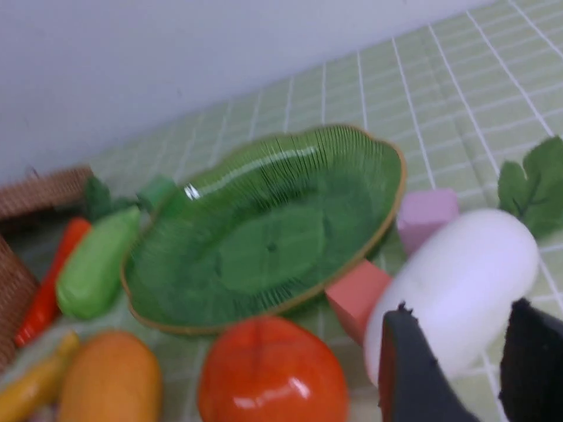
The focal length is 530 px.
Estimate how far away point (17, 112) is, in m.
0.852
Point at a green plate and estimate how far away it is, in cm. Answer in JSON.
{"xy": [276, 220], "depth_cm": 48.6}
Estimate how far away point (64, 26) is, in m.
0.761
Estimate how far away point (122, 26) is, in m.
0.753
